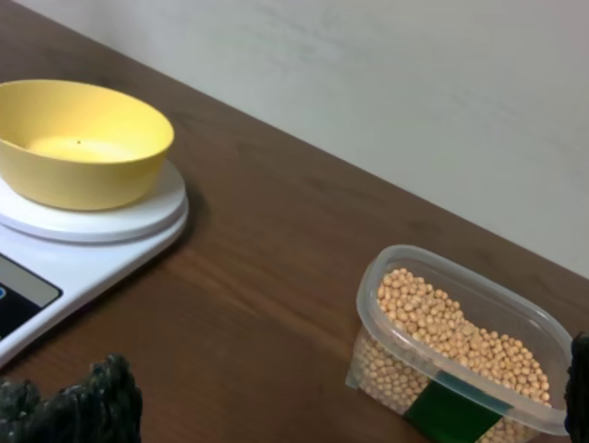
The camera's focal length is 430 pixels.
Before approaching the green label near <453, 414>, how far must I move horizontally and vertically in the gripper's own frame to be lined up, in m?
Go 0.068 m right and 0.136 m down.
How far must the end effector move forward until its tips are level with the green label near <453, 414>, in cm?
Around 12.4 cm to go.
